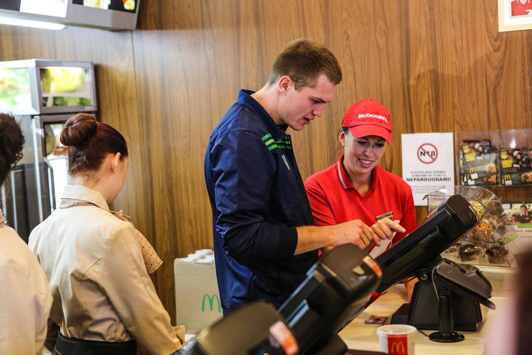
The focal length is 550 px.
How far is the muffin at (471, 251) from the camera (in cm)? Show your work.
Endpoints: (457, 251), (481, 251)
Physical size ≈ 10.2 cm
Size in pixels = 481 - 457 = 24 px
Distance = focal length * physical size / size in pixels = 550 * 10.2 / 24 = 233.8 cm
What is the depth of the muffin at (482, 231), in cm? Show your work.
Endpoints: (470, 232), (492, 232)
Physical size ≈ 9.3 cm
Size in pixels = 492 - 470 = 22 px
Distance = focal length * physical size / size in pixels = 550 * 9.3 / 22 = 232.5 cm
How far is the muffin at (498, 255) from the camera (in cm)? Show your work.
Endpoints: (485, 252), (508, 252)
Physical size ≈ 10.0 cm
Size in pixels = 508 - 485 = 23 px
Distance = focal length * physical size / size in pixels = 550 * 10.0 / 23 = 239.1 cm
